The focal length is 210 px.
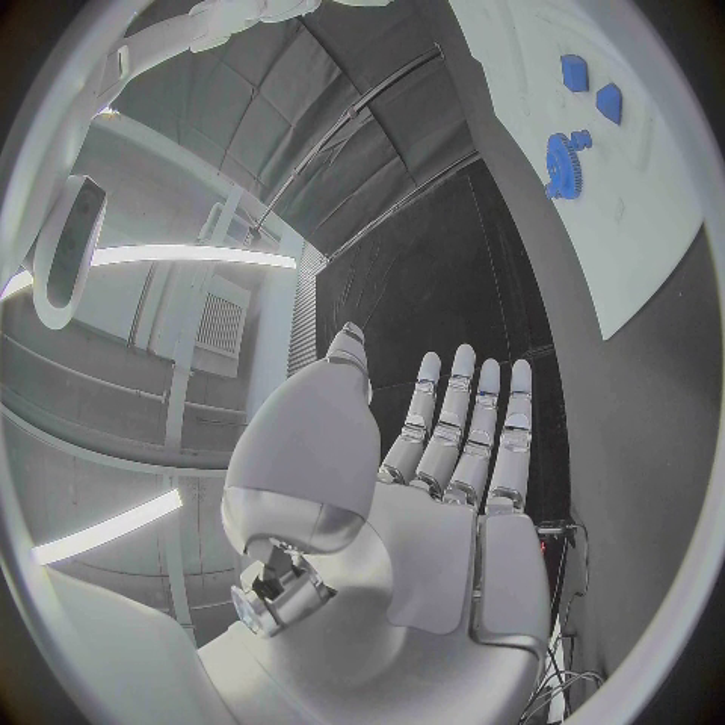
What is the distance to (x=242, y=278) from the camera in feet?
6.73

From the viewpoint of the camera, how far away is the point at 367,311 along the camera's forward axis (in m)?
1.02

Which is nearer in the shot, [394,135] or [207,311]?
[394,135]

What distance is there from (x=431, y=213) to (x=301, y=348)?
106.5cm

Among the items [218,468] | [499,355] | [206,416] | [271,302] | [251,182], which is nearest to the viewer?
[499,355]

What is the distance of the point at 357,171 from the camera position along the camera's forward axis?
964 mm

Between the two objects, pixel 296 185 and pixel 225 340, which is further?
pixel 225 340

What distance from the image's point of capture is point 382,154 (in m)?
0.88

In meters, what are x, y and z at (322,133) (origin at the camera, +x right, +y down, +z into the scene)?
(-0.219, -0.920, 0.782)

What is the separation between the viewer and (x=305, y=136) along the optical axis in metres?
0.79

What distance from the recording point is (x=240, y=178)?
93.1cm

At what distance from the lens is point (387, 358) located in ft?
2.99

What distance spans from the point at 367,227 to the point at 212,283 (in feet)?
5.60

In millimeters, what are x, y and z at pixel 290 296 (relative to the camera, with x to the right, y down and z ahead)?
(-674, -474, 1748)

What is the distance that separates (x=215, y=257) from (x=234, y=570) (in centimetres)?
247.7

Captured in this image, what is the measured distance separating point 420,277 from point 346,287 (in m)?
0.45

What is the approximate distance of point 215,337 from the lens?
1.73m

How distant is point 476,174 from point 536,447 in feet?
3.03

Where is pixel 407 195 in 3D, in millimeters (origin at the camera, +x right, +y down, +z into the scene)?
(236, -772, 1036)

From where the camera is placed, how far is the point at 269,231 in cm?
230.1

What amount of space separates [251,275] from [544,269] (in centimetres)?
259.5

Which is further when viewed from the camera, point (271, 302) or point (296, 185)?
point (271, 302)

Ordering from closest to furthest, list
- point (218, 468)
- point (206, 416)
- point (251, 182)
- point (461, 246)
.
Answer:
point (461, 246) < point (251, 182) < point (218, 468) < point (206, 416)
